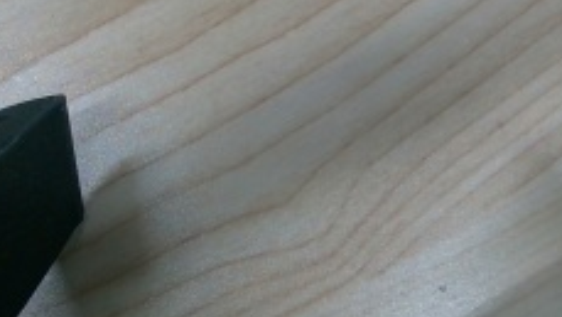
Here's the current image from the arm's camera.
Tell me how far into the scene the point at [273, 124] sits, measured from the camera.
Answer:
5.5 inches.
The point at [418, 310] is how far from the camera?
Answer:
5.0 inches.
camera-to-point at [472, 8] minus camera-to-point at [13, 291]?
Answer:
2.7 inches.
how far the point at [472, 8] from the point at [546, 82]
Answer:
1.1 inches.
What's the camera's distance to the point at [148, 185]?
Answer:
5.4 inches.
